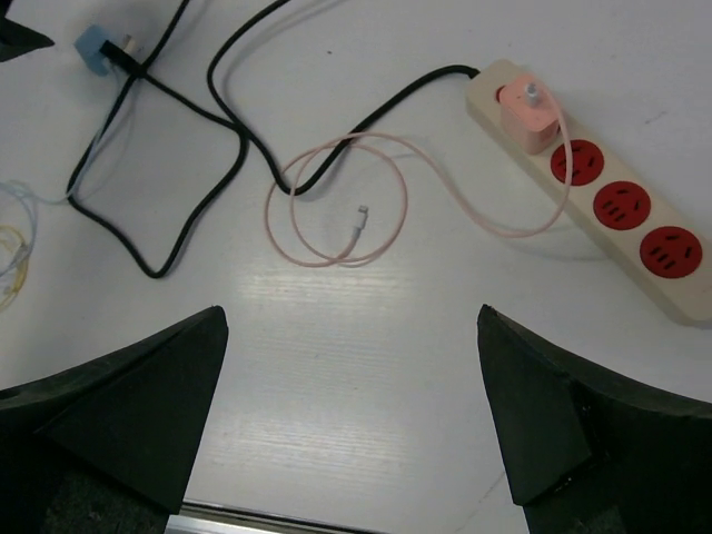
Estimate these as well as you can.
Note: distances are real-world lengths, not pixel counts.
The straight-line distance between the spot at pixel x=16, y=315 and the spot at pixel x=18, y=95 is 11.8 in.
Seen from the camera, the spot at pixel x=417, y=166 lies at a depth of 15.5 in.
The scene depth at the spot at pixel x=350, y=198 is 16.0 in.
In camera coordinates, the spot at pixel x=666, y=260 has a depth of 11.7 in.
As the crow flies, the spot at pixel x=666, y=260 to the spot at pixel x=350, y=198 is 10.0 in.
